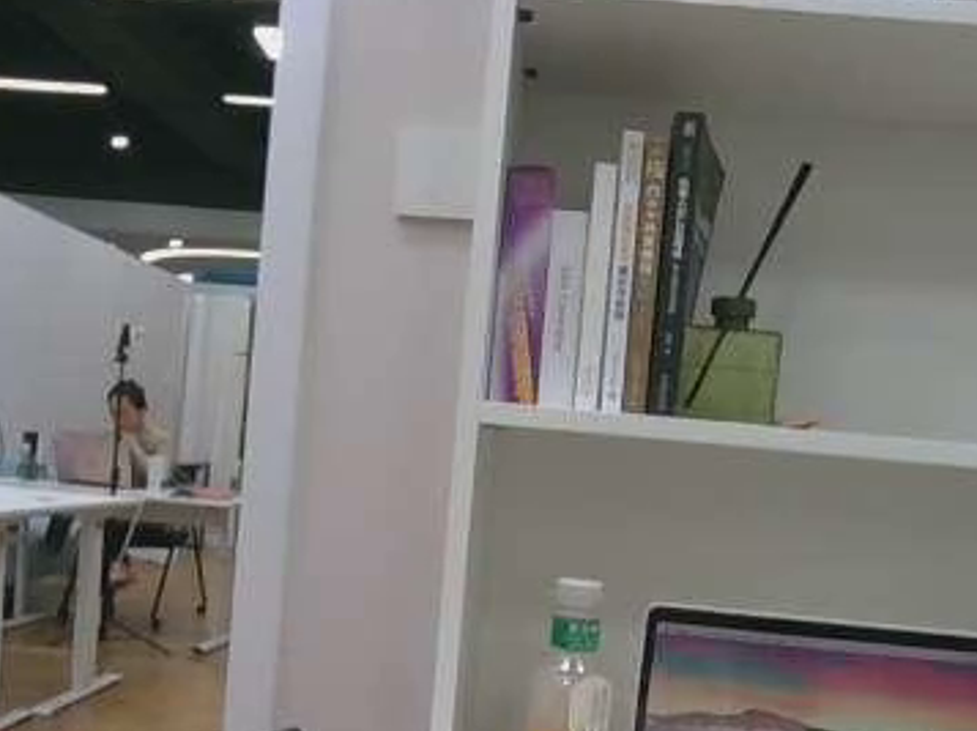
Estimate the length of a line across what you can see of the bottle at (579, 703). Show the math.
Physical span ≈ 6.0 cm
Edge pixels: (531, 700), (608, 705)
Span in pixels = sqrt((608 - 531)^2 + (705 - 700)^2) = 77 px
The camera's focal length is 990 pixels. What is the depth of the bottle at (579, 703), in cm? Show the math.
Depth = focal length * physical span / span in pixels = 990 * 6.0 / 77 = 77.1 cm
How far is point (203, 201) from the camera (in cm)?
525.1
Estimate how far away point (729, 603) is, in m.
0.96
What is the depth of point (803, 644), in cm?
64.4
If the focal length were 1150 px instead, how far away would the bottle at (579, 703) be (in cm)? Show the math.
Depth = focal length * physical span / span in pixels = 1150 * 6.0 / 77 = 89.6 cm
